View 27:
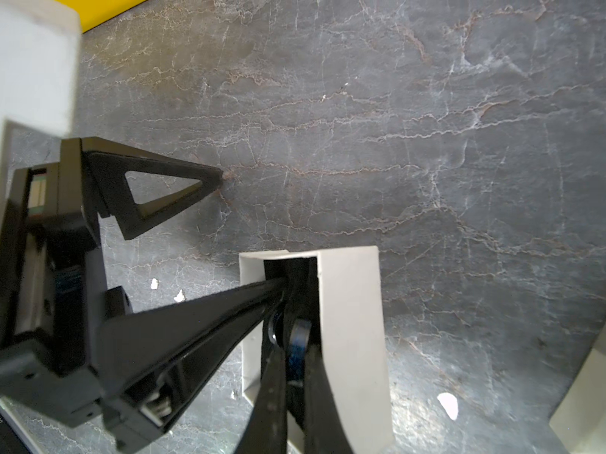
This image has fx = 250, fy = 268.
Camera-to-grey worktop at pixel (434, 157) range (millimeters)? 146 mm
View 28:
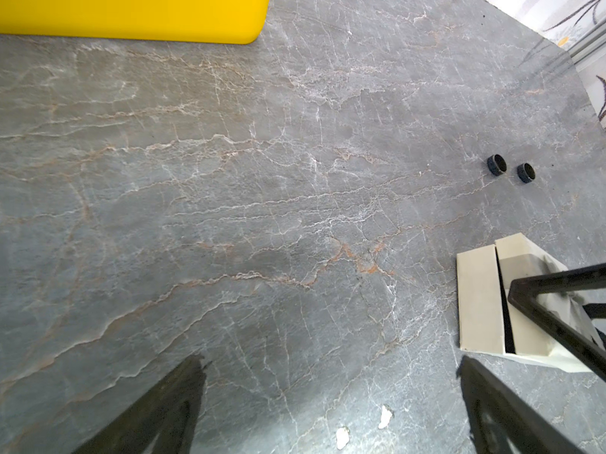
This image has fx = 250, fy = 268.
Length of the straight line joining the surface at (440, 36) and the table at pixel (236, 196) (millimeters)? 326 mm
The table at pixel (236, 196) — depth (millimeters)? 157 mm
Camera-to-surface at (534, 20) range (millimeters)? 459 mm
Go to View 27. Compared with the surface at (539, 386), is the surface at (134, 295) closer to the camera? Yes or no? no
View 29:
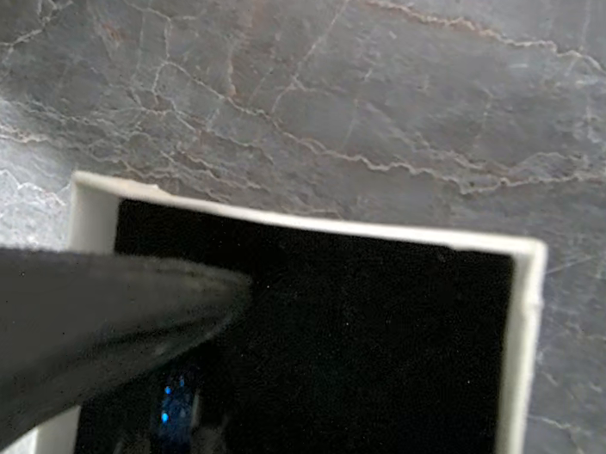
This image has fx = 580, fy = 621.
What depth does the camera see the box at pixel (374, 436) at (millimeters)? 148 mm
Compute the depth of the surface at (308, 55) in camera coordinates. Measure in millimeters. 146 mm
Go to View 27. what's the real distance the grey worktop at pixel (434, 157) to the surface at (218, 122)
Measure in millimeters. 154 mm
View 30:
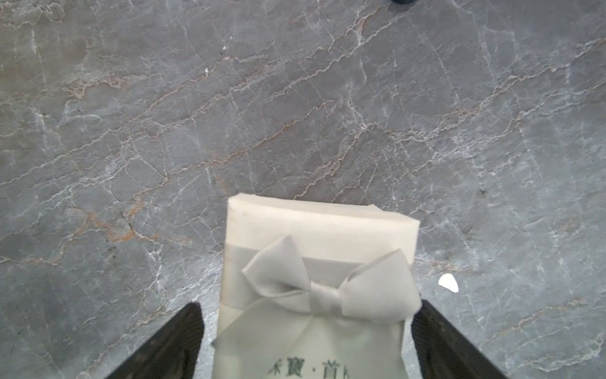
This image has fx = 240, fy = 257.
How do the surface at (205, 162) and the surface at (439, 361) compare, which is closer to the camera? the surface at (439, 361)
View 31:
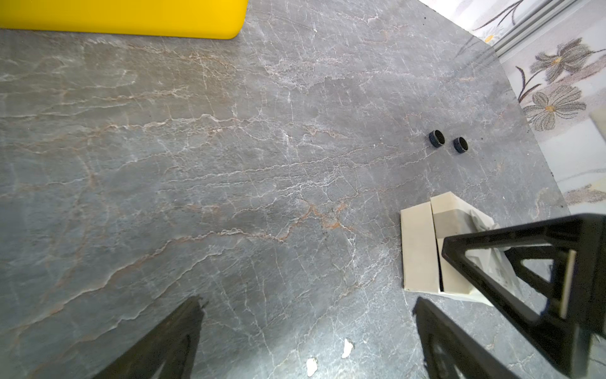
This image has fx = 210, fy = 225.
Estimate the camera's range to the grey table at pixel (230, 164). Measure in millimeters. 155 mm
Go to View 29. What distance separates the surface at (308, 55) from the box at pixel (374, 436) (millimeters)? 84 mm
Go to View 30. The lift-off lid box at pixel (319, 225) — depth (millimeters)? 87 mm
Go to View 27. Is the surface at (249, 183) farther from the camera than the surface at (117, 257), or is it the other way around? the surface at (117, 257)
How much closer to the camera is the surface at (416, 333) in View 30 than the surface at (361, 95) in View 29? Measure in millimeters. 51 mm
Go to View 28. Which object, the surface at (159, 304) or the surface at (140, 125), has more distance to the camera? the surface at (140, 125)
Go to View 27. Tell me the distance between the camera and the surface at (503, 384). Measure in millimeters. 132 mm
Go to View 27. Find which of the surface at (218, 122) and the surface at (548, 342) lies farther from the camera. the surface at (218, 122)
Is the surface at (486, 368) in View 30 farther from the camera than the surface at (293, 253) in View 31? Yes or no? no
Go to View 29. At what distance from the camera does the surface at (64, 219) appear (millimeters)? 146 mm
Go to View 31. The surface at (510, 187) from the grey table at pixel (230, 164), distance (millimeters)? 446 mm
